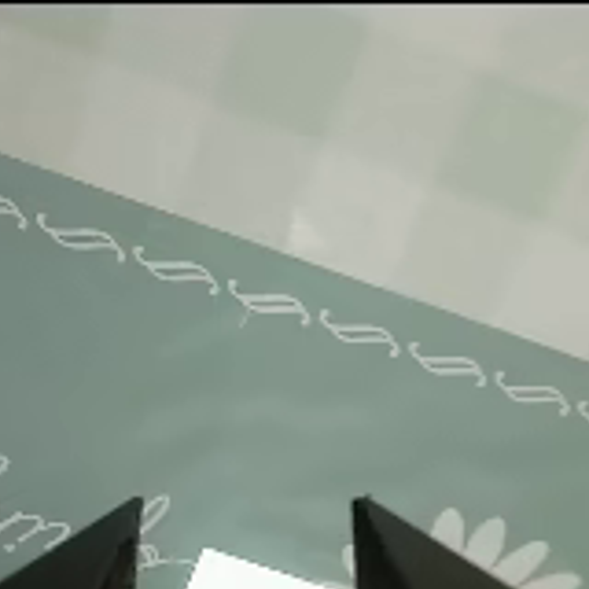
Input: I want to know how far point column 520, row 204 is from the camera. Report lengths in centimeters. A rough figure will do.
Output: 30
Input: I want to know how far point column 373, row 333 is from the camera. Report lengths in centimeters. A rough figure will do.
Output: 32
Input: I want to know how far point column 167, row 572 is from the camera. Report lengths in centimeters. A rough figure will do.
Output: 34
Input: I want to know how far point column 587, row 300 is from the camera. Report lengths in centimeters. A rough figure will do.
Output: 32
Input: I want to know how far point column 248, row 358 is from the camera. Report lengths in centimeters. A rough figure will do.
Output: 32
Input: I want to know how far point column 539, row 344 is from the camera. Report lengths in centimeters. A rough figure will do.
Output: 32
